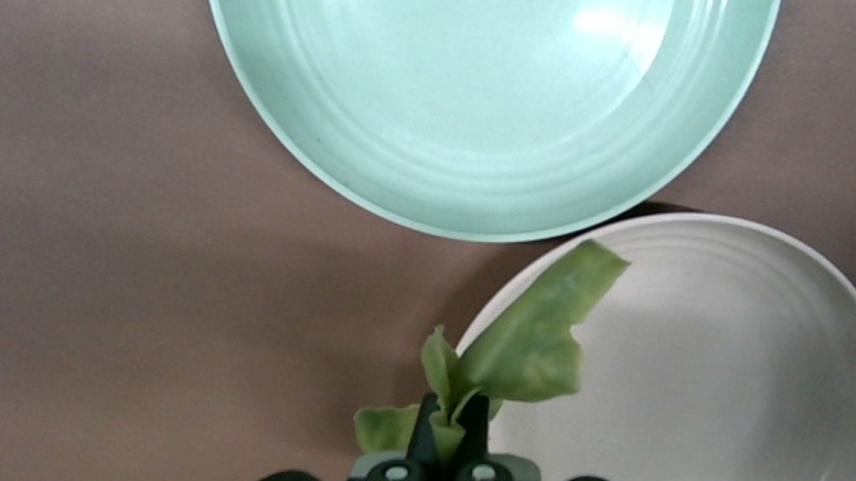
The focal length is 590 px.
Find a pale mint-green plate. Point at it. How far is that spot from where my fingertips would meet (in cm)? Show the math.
Where the fingertips would meet: pixel (455, 447), depth: about 16.4 cm
Pale mint-green plate: pixel (495, 43), depth: about 22.4 cm
Ahead = object depth - fingertip depth = 22.4 - 16.4 = 6.0 cm
Right of the fingertips: about 1.2 cm
Down from the fingertips: about -13.1 cm
Straight-line distance = sqrt(ahead^2 + right^2 + down^2) = sqrt(6.0^2 + 1.2^2 + (-13.1)^2) = 14.5 cm
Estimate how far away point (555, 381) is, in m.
0.15
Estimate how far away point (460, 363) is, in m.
0.16
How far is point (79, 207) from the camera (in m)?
0.24
